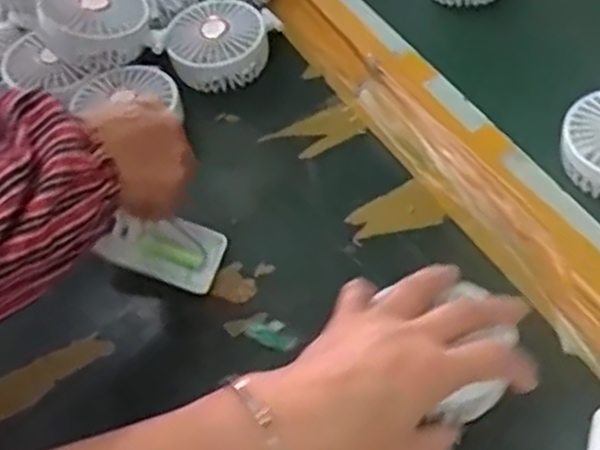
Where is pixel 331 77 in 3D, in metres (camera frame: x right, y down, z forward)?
(0.029, -0.136, 0.677)

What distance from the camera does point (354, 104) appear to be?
656mm

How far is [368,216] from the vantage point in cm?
58.2

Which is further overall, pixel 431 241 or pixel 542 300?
pixel 431 241

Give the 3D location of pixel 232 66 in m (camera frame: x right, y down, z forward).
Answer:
(-0.059, -0.141, 0.658)

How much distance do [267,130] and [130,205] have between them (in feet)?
0.653

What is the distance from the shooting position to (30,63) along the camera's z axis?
0.685 meters

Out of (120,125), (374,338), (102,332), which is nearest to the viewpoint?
(374,338)

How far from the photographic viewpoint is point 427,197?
1.913 feet

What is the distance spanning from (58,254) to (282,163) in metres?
0.253

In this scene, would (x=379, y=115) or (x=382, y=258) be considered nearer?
(x=382, y=258)

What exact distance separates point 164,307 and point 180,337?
0.082ft

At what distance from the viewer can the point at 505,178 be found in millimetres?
550

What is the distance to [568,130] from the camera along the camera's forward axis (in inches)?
21.07

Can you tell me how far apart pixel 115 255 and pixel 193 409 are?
8.26 inches

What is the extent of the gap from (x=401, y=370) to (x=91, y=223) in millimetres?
192

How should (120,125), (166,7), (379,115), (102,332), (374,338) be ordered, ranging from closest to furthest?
1. (374,338)
2. (120,125)
3. (102,332)
4. (379,115)
5. (166,7)

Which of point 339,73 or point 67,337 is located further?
point 339,73

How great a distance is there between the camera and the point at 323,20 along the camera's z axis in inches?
27.39

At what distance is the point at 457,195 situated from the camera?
583mm

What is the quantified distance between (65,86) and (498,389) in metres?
0.449

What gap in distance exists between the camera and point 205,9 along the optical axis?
68.1 centimetres

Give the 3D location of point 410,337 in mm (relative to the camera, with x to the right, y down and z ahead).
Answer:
(55, 56, 367)
